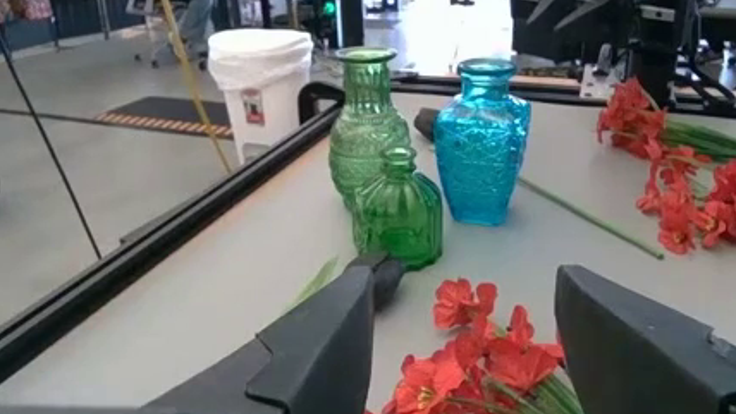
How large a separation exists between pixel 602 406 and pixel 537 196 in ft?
1.418

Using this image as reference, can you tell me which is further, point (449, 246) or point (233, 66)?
point (233, 66)

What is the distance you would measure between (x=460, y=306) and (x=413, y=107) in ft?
1.519

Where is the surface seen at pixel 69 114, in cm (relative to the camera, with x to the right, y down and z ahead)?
(-184.7, -57.9, 360.8)

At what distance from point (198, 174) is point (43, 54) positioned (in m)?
3.048

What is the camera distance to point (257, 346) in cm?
7.4

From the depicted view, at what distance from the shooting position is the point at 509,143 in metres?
0.417

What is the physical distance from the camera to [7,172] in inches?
115.82

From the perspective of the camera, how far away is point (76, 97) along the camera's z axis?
3894 mm

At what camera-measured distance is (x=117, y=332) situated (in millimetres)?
363

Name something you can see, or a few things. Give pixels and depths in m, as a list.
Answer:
- white bucket [258,79]: 2.125 m

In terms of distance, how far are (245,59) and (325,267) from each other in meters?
1.831

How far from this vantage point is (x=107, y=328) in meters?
0.367

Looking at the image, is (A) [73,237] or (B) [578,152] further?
(A) [73,237]

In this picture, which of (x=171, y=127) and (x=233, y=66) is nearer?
(x=233, y=66)

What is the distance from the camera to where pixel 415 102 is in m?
0.769

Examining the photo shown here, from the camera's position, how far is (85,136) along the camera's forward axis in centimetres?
333.0

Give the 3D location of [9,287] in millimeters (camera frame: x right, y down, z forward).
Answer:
(-1249, 283, 2044)
